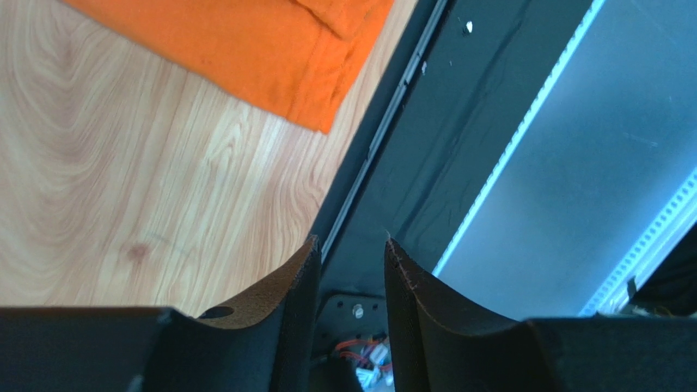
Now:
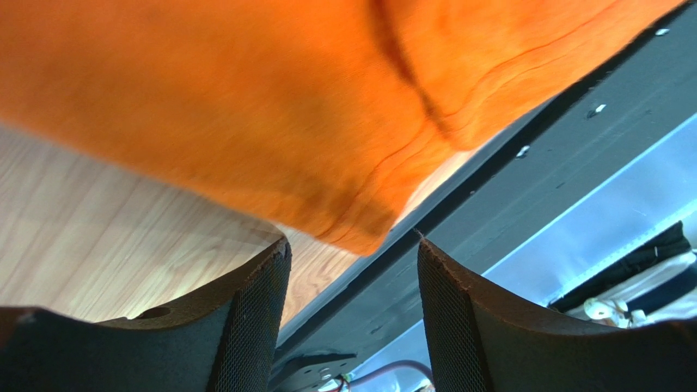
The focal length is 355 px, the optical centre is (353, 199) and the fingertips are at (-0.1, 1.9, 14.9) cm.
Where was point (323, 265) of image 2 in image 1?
[310, 172]
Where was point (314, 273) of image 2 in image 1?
[307, 181]
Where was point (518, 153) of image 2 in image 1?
[422, 69]
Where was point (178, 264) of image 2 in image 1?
[212, 158]
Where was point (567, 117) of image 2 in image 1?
[446, 29]
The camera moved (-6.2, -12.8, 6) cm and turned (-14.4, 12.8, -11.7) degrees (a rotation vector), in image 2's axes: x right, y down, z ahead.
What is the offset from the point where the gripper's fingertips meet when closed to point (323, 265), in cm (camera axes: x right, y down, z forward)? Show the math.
Same point in image 1: (310, 172)
Lens distortion: small
Without the rotation = (310, 172) rotated by (14.4, -12.8, 11.7) degrees = (238, 57)
Shift in y = 57 - 265 = -208 px
Pixels from centre = 57 - 199 = -142 px
Depth = (focal length × move down - pixels from centre × move ahead) / shift = (355 × (-12.8) - (-142) × 6) / (-208) = (-4544 - (-852)) / (-208) = -3692 / (-208) = 17.8 cm
Right of the camera = (x - centre x) × depth / focal length = (323 - 353) × 17.8 / 355 = -1.5 cm
Down from the camera = (y - centre y) × depth / focal length = (265 - 199) × 17.8 / 355 = 3.3 cm
From the fingertips = (right, down, depth) - fingertips = (-1.5, 3.3, 17.8) - (-0.1, 1.9, 14.9) = (-1.4, 1.4, 2.9) cm
Between the fingers? no
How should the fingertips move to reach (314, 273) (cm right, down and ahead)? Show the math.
Same point in image 1: (307, 181)
Lens distortion: small
Without the rotation = (307, 181) rotated by (14.4, -12.8, 11.7) degrees = (233, 66)
Shift in y = 66 - 273 = -207 px
Pixels from centre = 66 - 199 = -133 px
Depth = (focal length × move down - pixels from centre × move ahead) / shift = (355 × (-12.8) - (-133) × 6) / (-207) = (-4544 - (-798)) / (-207) = -3746 / (-207) = 18.1 cm
Right of the camera = (x - centre x) × depth / focal length = (314 - 353) × 18.1 / 355 = -2.0 cm
Down from the camera = (y - centre y) × depth / focal length = (273 - 199) × 18.1 / 355 = 3.8 cm
From the fingertips = (right, down, depth) - fingertips = (-2.0, 3.8, 18.1) - (-0.1, 1.9, 14.9) = (-1.9, 1.9, 3.2) cm
Between the fingers? no
